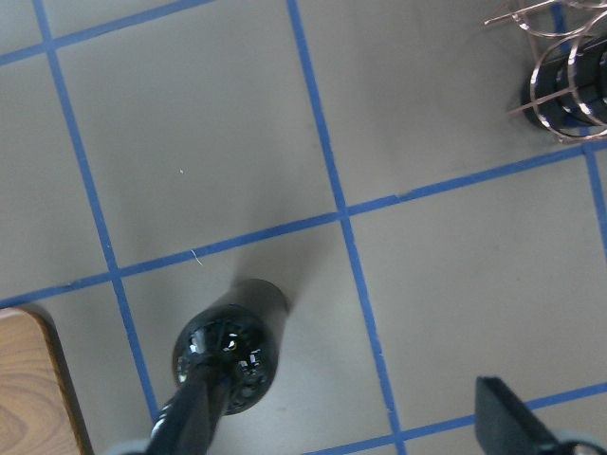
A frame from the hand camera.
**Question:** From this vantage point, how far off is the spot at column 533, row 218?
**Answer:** 43.1 cm

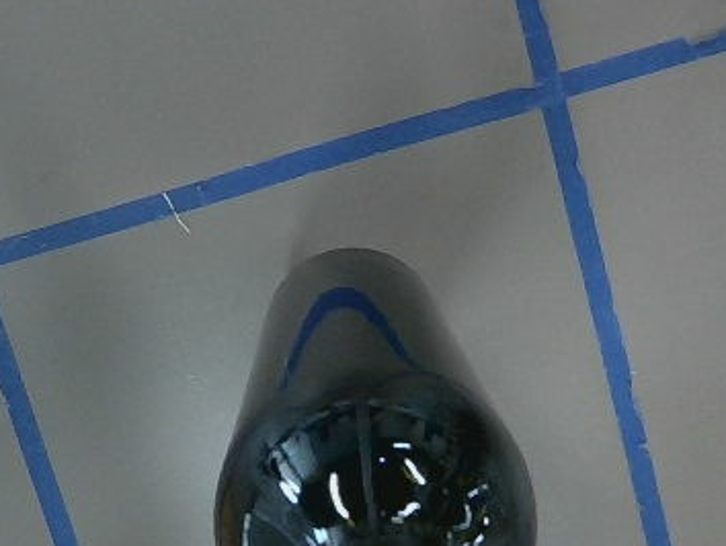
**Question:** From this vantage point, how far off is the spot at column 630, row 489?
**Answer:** 39.5 cm

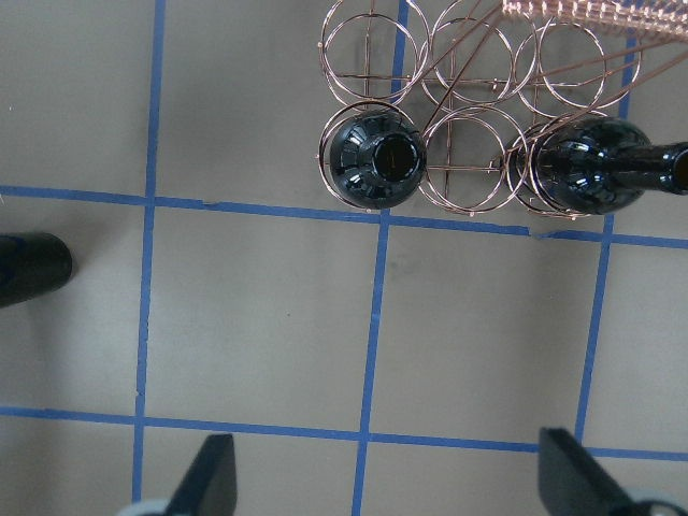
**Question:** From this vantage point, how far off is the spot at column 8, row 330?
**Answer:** 52.6 cm

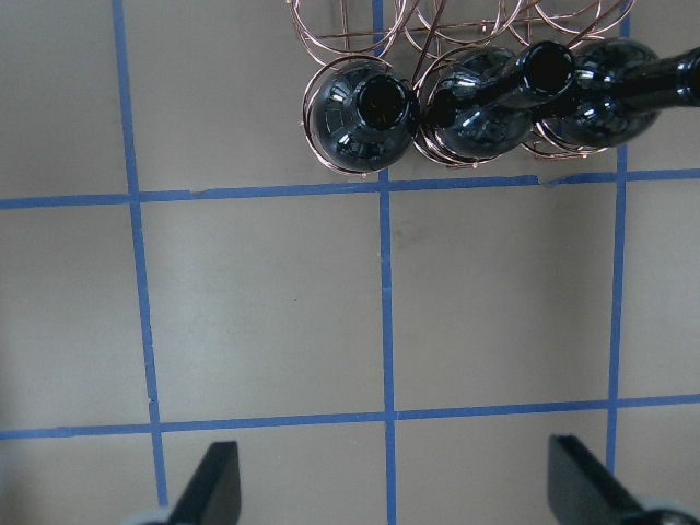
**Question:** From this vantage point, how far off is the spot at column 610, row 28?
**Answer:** 48.3 cm

